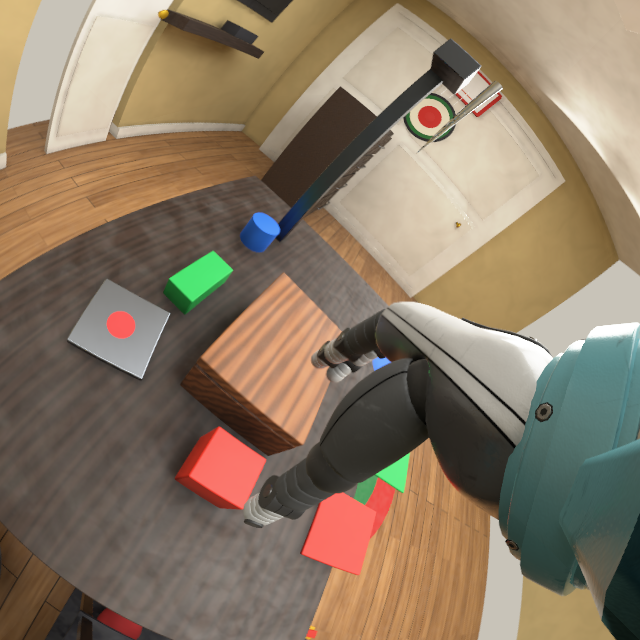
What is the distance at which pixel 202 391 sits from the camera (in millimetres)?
288

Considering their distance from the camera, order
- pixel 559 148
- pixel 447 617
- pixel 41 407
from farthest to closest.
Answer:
pixel 559 148 → pixel 447 617 → pixel 41 407

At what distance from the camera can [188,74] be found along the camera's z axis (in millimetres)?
1480

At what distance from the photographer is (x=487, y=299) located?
3115 mm

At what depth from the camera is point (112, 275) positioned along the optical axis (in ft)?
0.99

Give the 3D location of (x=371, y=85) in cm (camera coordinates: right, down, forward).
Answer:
(51.7, -235.2, 216.4)

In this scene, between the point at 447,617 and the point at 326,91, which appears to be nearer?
the point at 447,617

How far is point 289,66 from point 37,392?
360.7 cm

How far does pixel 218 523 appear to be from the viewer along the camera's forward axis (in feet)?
0.78

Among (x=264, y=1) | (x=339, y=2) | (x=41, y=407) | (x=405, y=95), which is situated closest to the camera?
(x=41, y=407)

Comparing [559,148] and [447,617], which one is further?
[559,148]

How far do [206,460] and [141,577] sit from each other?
0.493 ft

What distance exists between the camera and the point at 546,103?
156.1 centimetres

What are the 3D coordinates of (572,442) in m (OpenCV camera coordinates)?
(0.040, 0.020, 0.030)

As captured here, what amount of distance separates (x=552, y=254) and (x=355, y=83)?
9.487ft

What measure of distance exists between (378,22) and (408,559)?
446.8 centimetres

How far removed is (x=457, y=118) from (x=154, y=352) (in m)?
0.50

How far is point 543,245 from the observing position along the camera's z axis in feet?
8.26

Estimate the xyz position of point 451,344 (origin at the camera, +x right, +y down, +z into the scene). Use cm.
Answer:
(3.7, 0.7, 7.5)

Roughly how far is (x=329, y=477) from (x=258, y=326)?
0.25m

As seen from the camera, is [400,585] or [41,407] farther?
[400,585]

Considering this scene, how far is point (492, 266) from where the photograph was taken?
9.471 feet

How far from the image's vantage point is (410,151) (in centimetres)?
244.5
